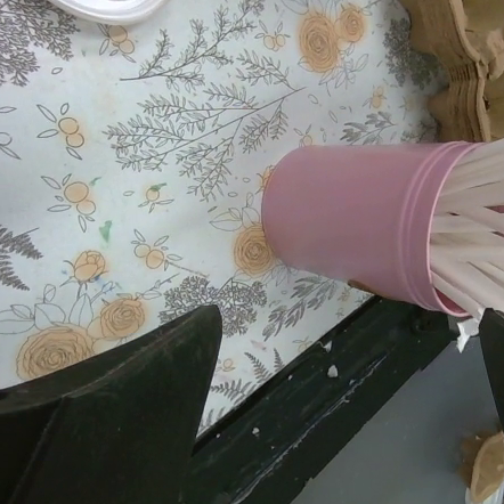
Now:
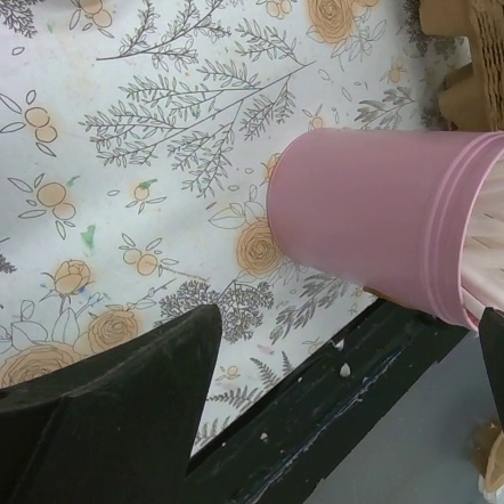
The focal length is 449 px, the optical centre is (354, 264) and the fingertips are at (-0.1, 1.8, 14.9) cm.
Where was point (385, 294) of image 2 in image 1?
[367, 285]
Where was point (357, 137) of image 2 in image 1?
[339, 151]
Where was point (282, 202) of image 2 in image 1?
[275, 209]
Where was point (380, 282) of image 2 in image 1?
[362, 275]
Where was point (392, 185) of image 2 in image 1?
[369, 187]
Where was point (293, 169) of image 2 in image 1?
[285, 180]
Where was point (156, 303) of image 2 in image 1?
[161, 295]
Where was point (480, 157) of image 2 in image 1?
[441, 164]
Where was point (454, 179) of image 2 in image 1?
[419, 183]
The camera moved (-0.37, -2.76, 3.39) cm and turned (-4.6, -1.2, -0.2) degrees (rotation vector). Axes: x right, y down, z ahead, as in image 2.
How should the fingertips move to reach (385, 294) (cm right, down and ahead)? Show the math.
Same point in image 1: (367, 285)
Lens distortion: small
With the camera's turn undone = (367, 285) rotated by (4.6, 1.2, 0.2) degrees = (376, 249)
Disparity in y = 249 − 294 = -45 px
Pixels from centre = 249 − 264 = -15 px
Depth = (focal length × move down − pixels from centre × move ahead) ÷ disparity = (449 × (-2.76) − (-15) × 3.39) ÷ (-45) = (-1239.24 − (-50.85)) ÷ (-45) = -1188.39 ÷ (-45) = 26.4 cm
Right of the camera = (x − centre x) × depth ÷ focal length = (385 − 354) × 26.4 ÷ 449 = 1.8 cm
Down from the camera = (y − centre y) × depth ÷ focal length = (294 − 264) × 26.4 ÷ 449 = 1.8 cm
From the fingertips = (right, down, depth) − fingertips = (1.8, 1.8, 26.4) − (-0.1, 1.8, 14.9) = (1.9, 0.0, 11.5) cm
Between the fingers? no
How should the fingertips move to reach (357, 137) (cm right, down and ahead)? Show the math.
Same point in image 1: (339, 151)
Lens distortion: small
With the camera's turn undone = (339, 151) rotated by (4.6, 1.2, 0.2) degrees = (349, 112)
Disparity in y = 112 − 137 = -25 px
Pixels from centre = 112 − 264 = -152 px
Depth = (focal length × move down − pixels from centre × move ahead) ÷ disparity = (449 × (-2.76) − (-152) × 3.39) ÷ (-25) = (-1239.24 − (-515.28)) ÷ (-25) = -723.96 ÷ (-25) = 29.0 cm
Right of the camera = (x − centre x) × depth ÷ focal length = (357 − 354) × 29.0 ÷ 449 = 0.2 cm
Down from the camera = (y − centre y) × depth ÷ focal length = (137 − 264) × 29.0 ÷ 449 = -8.2 cm
From the fingertips = (right, down, depth) − fingertips = (0.2, -8.2, 29.0) − (-0.1, 1.8, 14.9) = (0.3, -10.0, 14.1) cm
Between the fingers? no
